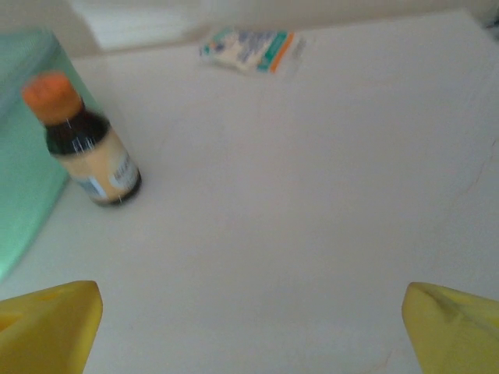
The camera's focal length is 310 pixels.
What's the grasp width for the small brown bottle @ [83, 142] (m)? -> 0.041 m.
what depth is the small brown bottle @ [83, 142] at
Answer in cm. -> 20.0 cm.
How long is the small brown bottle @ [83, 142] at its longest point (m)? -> 0.101 m.
